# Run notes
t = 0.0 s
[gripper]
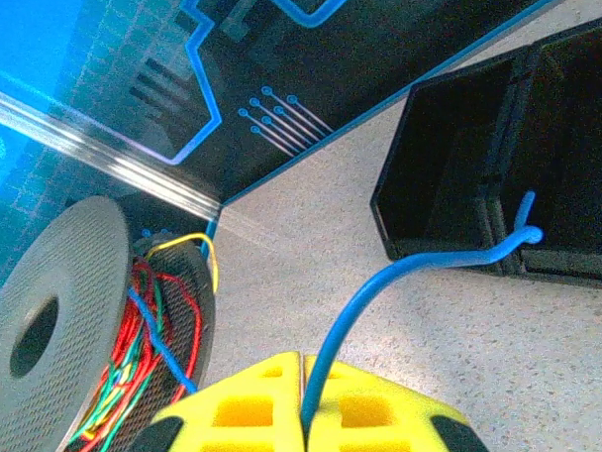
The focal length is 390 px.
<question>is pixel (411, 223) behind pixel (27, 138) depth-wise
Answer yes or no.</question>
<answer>No.</answer>
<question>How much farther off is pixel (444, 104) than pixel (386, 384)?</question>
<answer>0.323 m.</answer>
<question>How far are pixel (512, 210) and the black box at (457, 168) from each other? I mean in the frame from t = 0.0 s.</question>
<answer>0.140 m.</answer>
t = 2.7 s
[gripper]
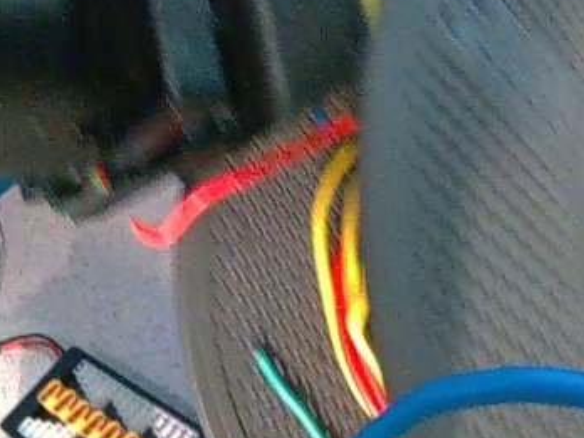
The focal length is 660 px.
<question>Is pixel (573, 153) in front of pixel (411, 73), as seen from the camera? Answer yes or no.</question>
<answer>No.</answer>
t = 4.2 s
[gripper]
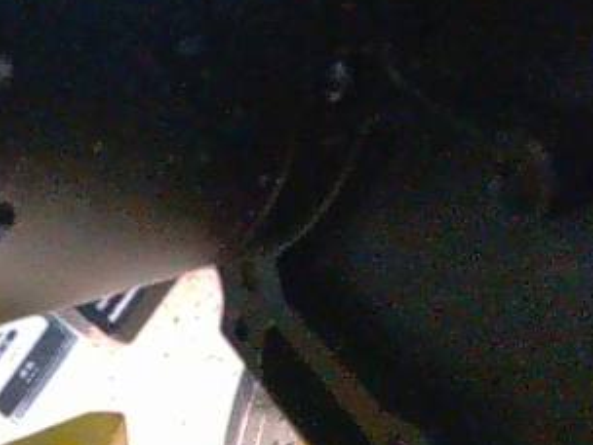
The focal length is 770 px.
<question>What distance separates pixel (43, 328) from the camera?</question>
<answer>0.354 m.</answer>
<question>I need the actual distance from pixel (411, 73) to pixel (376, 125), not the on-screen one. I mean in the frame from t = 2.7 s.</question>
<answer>0.013 m.</answer>
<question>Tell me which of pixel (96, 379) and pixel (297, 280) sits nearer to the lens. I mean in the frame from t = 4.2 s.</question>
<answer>Pixel (297, 280).</answer>
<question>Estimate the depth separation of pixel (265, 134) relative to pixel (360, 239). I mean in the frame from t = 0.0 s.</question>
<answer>0.235 m.</answer>
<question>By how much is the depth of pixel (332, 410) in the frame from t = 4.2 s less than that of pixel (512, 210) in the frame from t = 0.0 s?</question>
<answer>0.215 m.</answer>
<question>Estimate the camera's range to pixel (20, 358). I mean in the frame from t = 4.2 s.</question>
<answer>0.351 m.</answer>
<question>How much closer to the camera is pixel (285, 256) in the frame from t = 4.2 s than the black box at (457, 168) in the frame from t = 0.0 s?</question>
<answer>0.346 m.</answer>
